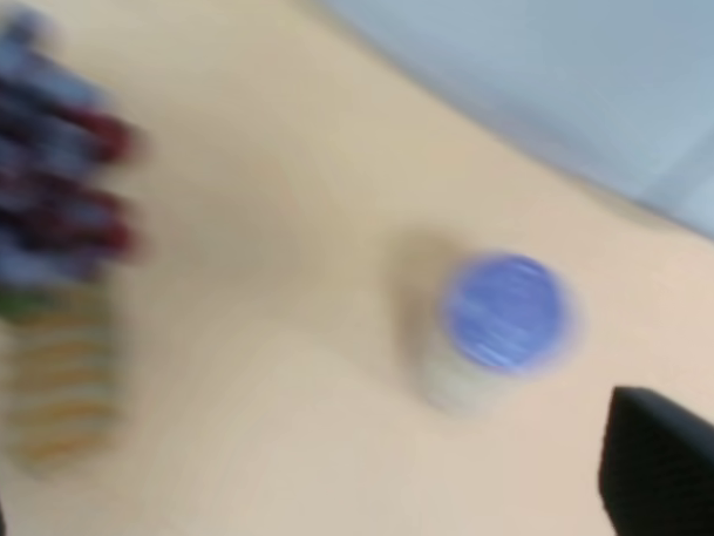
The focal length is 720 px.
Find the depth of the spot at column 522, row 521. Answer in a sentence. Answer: The spot at column 522, row 521 appears at a camera distance of 407 millimetres.
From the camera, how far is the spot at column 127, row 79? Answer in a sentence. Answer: The photo places the spot at column 127, row 79 at a depth of 511 millimetres.
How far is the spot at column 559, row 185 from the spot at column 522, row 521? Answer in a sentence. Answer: The Euclidean distance from the spot at column 559, row 185 to the spot at column 522, row 521 measures 219 millimetres.
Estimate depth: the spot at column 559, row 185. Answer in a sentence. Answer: The spot at column 559, row 185 sits 487 millimetres from the camera.
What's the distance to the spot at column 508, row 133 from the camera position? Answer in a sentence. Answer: The spot at column 508, row 133 lies at roughly 497 millimetres from the camera.
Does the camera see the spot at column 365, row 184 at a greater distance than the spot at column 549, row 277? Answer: yes
